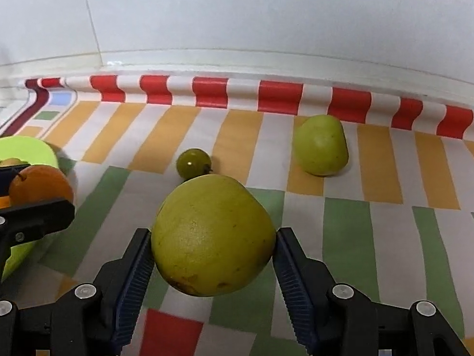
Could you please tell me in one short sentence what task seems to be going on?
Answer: The gripper seems to be picking up or placing a piece of fruit.
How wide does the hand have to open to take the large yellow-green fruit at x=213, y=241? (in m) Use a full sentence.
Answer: A grasp on the large yellow-green fruit at x=213, y=241 requires a jaw opening of about 0.046 m.
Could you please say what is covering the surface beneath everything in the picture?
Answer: A colourful patterned tablecloth
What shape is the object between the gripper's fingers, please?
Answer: Roughly round
